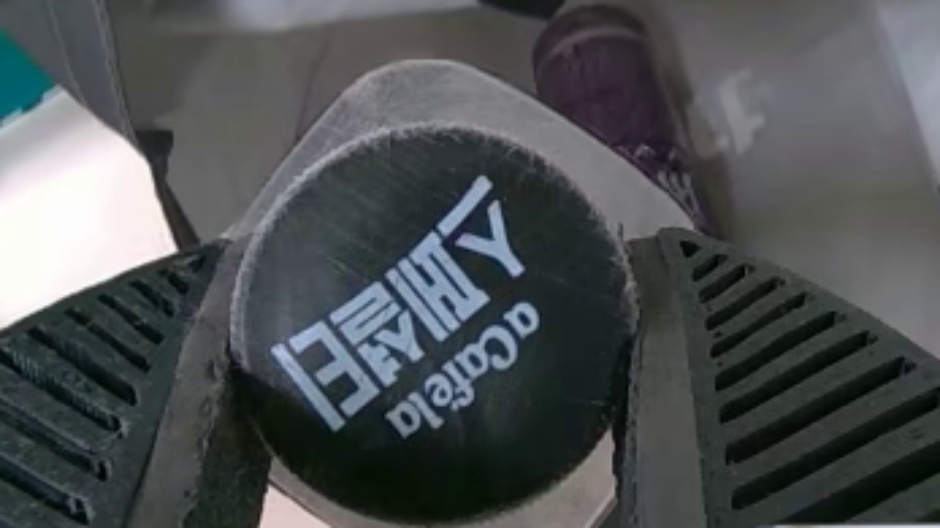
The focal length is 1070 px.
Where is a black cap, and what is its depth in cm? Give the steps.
Location: (432, 323)
Edges: (234, 326), (632, 326)
Size in pixels = 632 − 234 = 398 px
True size ≈ 3.7 cm
Distance = focal length × true size / size in pixels = 1070 × 3.7 / 398 = 9.9 cm
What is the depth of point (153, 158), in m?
0.265
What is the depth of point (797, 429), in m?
0.087
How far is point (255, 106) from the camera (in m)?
0.304
